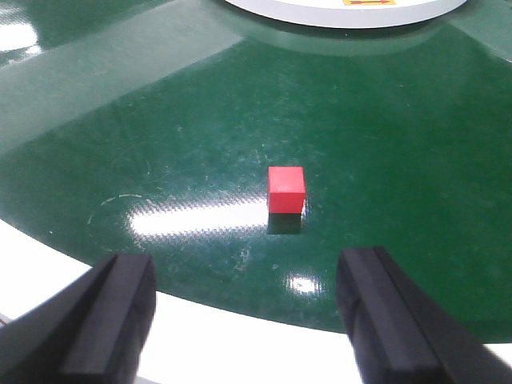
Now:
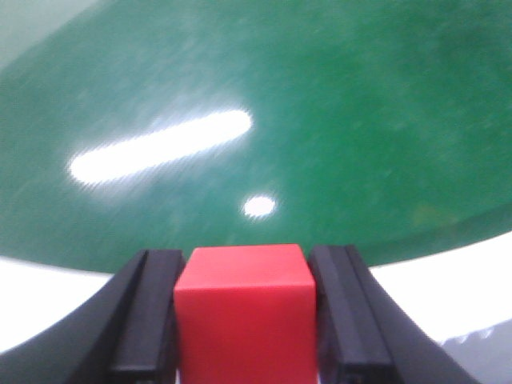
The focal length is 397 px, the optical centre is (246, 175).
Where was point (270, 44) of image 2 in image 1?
[359, 110]
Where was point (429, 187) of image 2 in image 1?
out of view
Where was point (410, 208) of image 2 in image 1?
[498, 289]
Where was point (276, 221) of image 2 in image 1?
hidden
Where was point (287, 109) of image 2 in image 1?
[371, 169]
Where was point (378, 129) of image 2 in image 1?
[467, 203]
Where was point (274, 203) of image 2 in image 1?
hidden
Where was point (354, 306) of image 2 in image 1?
on the gripper
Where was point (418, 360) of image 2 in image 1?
on the gripper
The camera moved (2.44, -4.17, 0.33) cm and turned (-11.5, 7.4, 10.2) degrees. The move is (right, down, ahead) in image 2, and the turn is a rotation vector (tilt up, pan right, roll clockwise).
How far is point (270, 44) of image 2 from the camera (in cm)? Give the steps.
Match in image 1: (359, 110)
Lens distortion: small
Corrected for the turn = (359, 110) rotated by (11.5, -7.4, -10.2) degrees = (290, 12)
Parallax in y = 12 - 44 = -32 px
Pixels from centre = 12 - 175 = -163 px
Depth = (focal length · move down - pixels from centre · move ahead) / parallax = (397 · (-4.17) - (-163) · 0.33) / (-32) = (-1655.49 - (-53.79)) / (-32) = -1601.7 / (-32) = 50.1 cm
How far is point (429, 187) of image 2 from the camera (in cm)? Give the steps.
Match in image 1: out of view, so can't triangulate
Depth ≈ 39.2 cm
